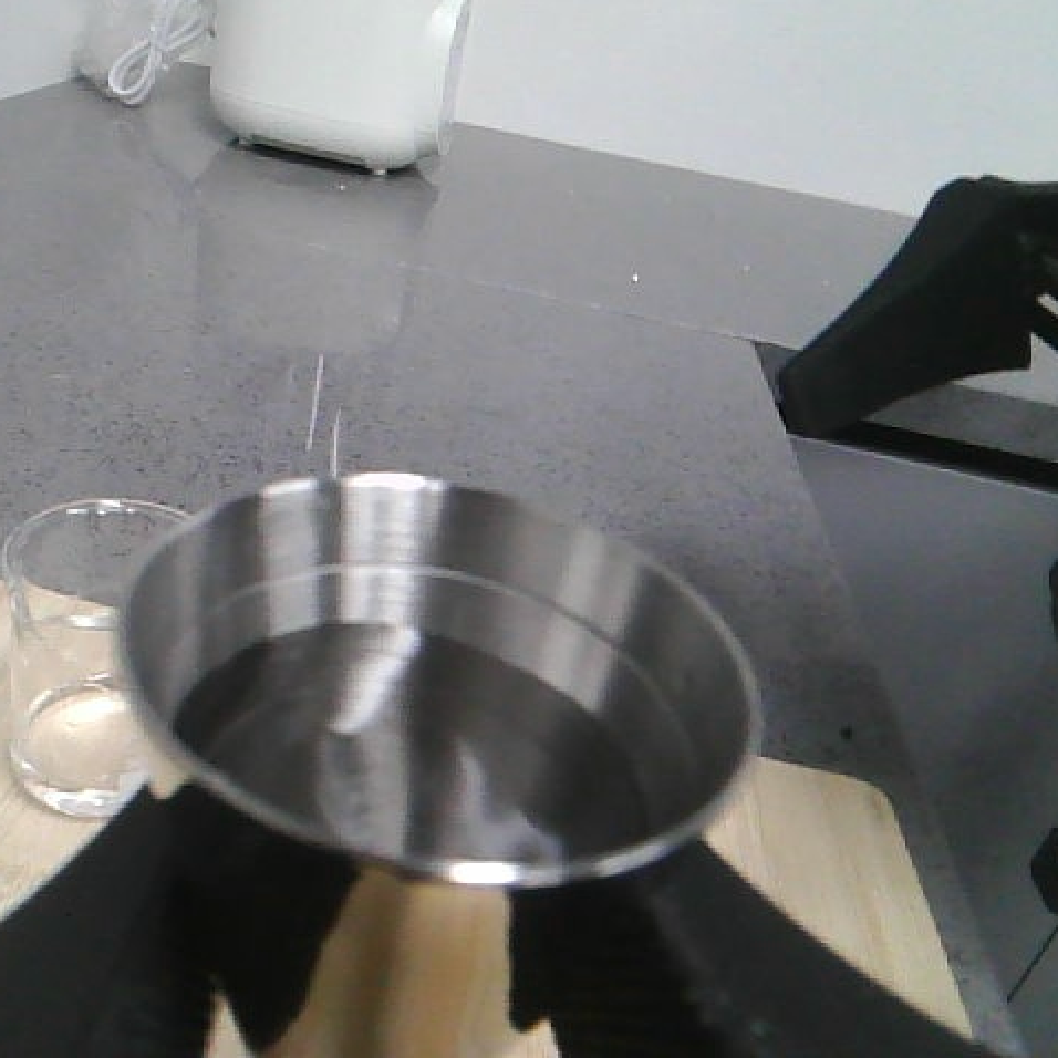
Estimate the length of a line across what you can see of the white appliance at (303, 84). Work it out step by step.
Real size ≈ 20.6 cm
Opposite edges: (211, 84), (457, 84)
Apparent size = 457 − 211 = 246 px
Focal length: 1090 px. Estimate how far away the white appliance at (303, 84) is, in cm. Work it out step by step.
Distance = focal length × real size / apparent size = 1090 × 20.6 / 246 = 91.3 cm
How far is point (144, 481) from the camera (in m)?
0.429
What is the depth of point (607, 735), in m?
0.121
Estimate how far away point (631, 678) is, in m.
0.118
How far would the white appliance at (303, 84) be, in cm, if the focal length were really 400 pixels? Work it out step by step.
Distance = focal length × real size / apparent size = 400 × 20.6 / 246 = 33.5 cm
